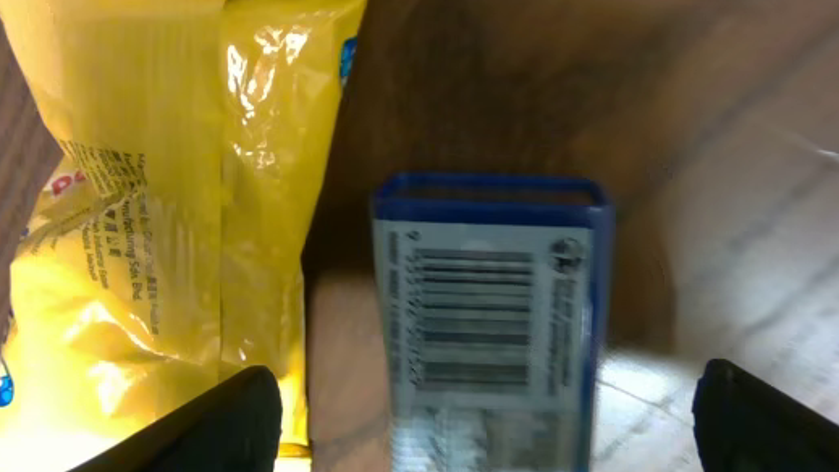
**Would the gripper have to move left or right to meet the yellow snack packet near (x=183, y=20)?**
Left, as far as I can tell.

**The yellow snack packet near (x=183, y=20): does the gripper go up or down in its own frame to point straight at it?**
The gripper should go up.

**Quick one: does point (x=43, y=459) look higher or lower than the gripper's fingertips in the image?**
In the image, point (x=43, y=459) appears lower than the gripper's fingertips.

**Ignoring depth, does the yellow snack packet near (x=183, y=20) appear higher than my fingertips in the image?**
Yes.

